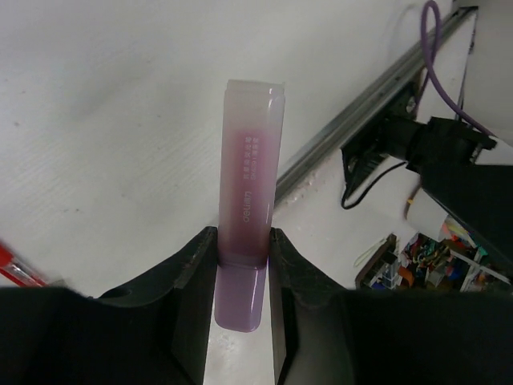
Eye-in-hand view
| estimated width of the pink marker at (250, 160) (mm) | 22 |
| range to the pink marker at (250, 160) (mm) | 120 |
